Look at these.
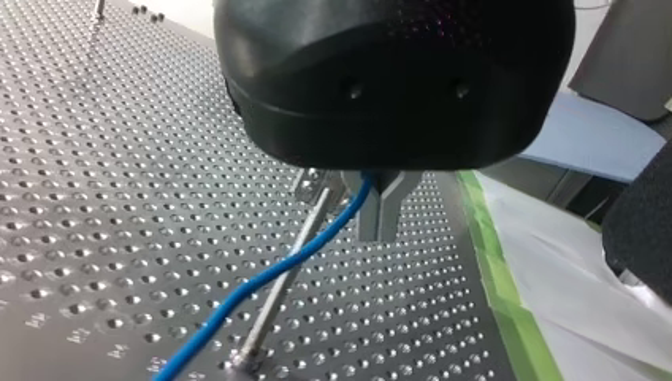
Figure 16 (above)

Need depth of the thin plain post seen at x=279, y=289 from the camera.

24.0 cm

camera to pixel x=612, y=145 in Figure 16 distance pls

97.0 cm

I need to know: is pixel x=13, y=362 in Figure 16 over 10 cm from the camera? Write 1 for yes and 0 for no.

1

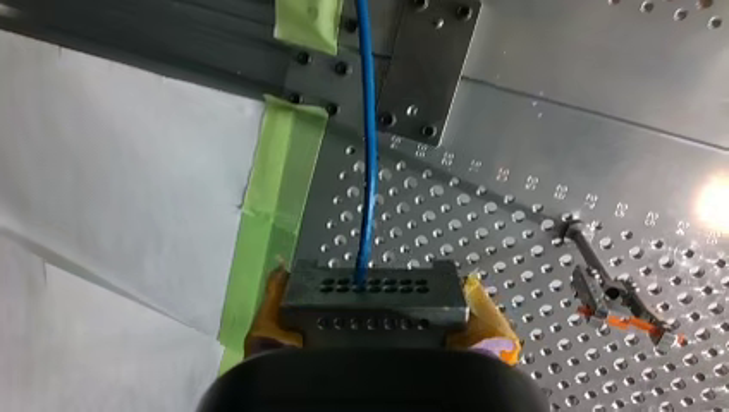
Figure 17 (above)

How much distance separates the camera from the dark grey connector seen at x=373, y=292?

12.1 cm

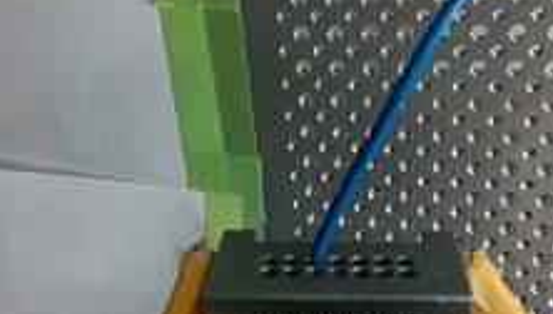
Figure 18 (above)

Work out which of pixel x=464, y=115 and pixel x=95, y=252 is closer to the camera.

pixel x=464, y=115

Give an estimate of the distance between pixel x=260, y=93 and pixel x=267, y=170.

5.1 cm

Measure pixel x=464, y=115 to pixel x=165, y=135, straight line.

18.7 cm

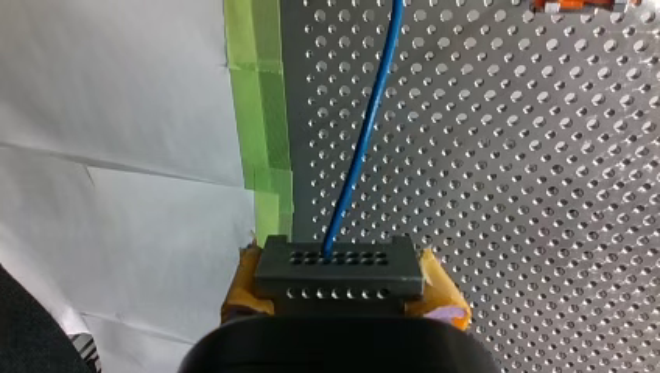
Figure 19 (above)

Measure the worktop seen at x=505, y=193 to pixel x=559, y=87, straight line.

9.7 cm

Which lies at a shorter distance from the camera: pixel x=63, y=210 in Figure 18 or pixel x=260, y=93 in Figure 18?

pixel x=260, y=93 in Figure 18

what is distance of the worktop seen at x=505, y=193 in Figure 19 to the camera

41.2 cm

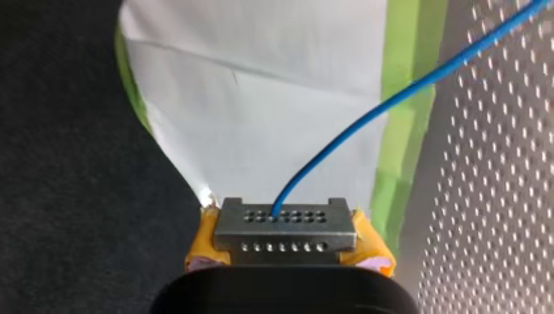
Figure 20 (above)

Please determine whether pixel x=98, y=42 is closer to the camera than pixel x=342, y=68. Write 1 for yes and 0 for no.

0

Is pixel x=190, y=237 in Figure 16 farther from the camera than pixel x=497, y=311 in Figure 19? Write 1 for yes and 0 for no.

0

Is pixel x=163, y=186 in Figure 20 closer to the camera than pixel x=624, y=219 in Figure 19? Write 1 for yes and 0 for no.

0

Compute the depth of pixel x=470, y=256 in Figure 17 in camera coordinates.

38.2 cm

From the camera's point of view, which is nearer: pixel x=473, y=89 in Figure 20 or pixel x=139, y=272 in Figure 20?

pixel x=473, y=89 in Figure 20

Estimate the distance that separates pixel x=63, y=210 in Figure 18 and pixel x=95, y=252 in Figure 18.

3.8 cm

